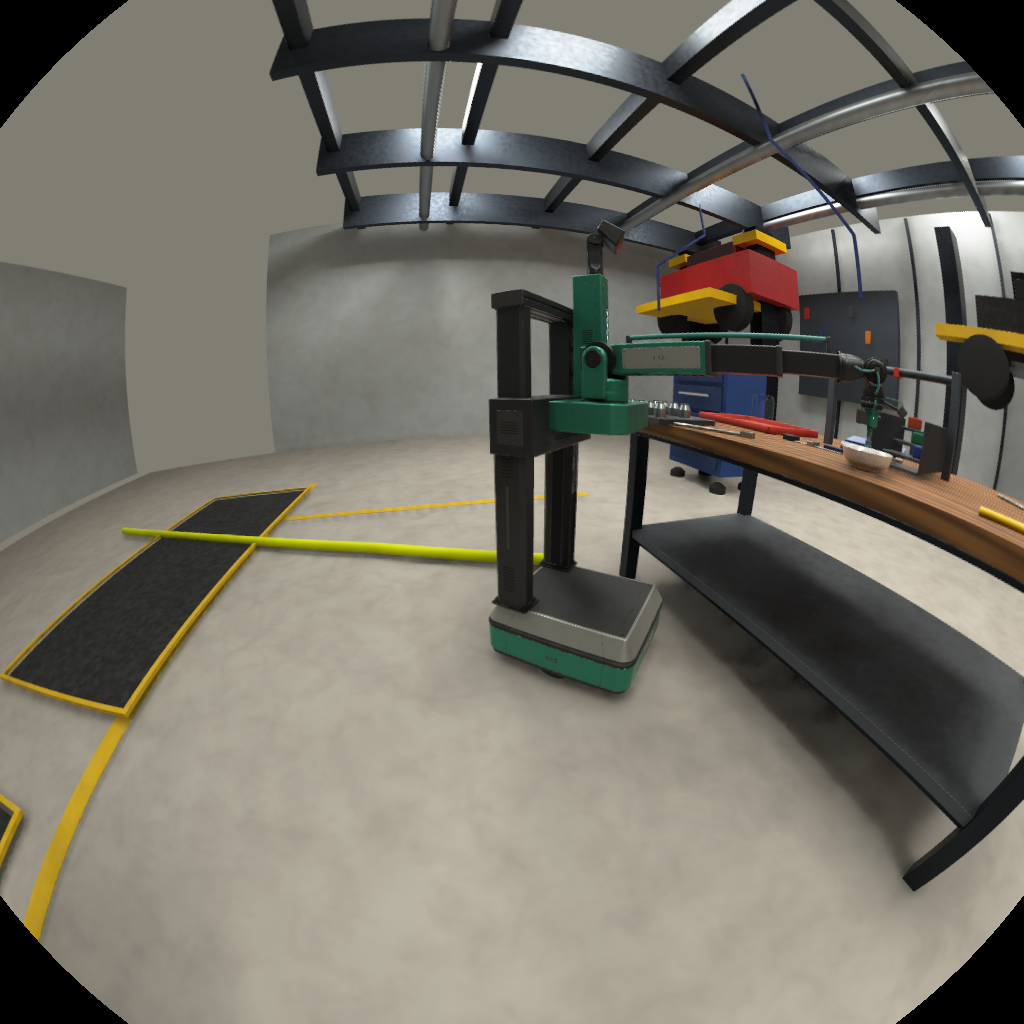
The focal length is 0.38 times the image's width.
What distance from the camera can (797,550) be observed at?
5.138 feet

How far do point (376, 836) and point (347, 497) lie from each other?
3270mm

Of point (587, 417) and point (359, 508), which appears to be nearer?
point (587, 417)

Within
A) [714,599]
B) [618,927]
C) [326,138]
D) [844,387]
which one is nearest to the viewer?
[618,927]

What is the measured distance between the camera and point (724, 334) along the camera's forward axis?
851 millimetres

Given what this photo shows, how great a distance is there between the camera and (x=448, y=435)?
24.497 feet

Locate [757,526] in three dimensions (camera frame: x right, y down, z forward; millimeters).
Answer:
(1398, 83, 1890)

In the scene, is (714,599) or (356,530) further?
(356,530)

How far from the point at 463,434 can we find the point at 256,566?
578.0 cm

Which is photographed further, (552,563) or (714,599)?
(552,563)

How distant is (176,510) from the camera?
10.755 feet

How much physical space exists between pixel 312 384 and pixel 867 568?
8.37 meters

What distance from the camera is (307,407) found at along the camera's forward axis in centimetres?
662.5

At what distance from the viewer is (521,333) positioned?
3.366 feet

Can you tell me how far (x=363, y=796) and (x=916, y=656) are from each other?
1.81 m

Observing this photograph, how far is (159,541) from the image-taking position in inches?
93.10

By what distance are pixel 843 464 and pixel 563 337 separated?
3.378ft

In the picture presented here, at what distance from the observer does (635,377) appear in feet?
26.01

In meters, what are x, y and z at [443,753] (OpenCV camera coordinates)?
(-0.205, 0.724, 0.987)

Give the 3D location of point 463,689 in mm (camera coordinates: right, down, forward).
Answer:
(-172, 629, 1260)

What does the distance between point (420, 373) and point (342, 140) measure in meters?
4.55

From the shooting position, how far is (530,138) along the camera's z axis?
3.36m

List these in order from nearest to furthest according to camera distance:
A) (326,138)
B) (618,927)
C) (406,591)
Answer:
(618,927)
(406,591)
(326,138)
